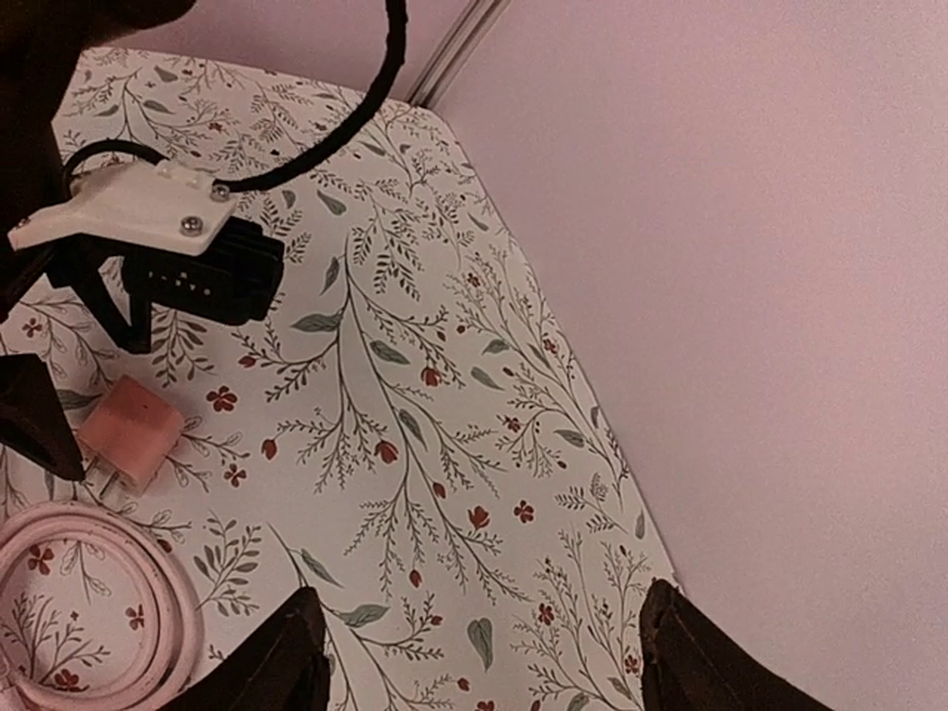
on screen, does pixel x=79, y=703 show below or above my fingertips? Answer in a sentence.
Pixel x=79, y=703 appears below the fingertips in the photo.
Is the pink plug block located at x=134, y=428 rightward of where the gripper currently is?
no
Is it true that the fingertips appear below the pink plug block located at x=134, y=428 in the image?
Yes.
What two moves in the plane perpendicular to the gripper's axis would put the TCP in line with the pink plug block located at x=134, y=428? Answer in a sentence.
Shift 16.1cm left and 2.8cm down.
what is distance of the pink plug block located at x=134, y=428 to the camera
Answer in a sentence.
I'd estimate 19.8cm.
